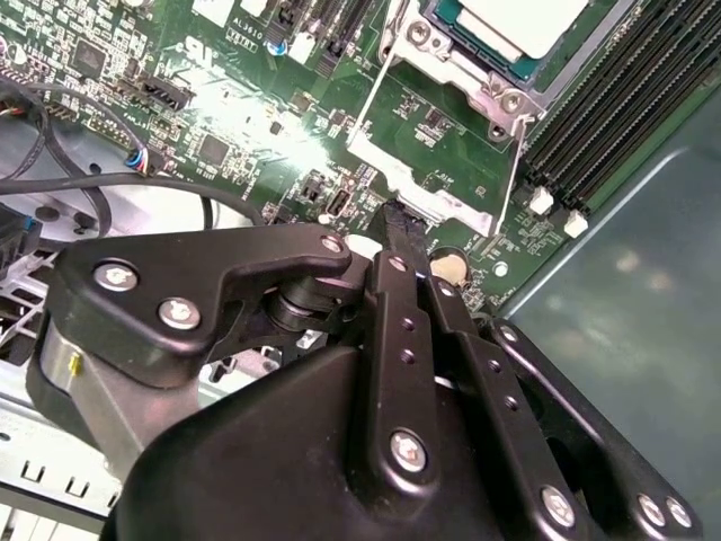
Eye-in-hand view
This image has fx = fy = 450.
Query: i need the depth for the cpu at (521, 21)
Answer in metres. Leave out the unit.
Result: 0.161
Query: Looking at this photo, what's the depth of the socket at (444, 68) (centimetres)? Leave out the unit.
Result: 17.2
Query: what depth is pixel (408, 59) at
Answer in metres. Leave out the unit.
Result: 0.169
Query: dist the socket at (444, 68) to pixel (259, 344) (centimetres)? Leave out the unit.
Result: 12.9
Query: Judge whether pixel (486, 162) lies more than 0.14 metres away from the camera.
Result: yes
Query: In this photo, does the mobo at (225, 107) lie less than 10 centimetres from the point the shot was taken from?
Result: no
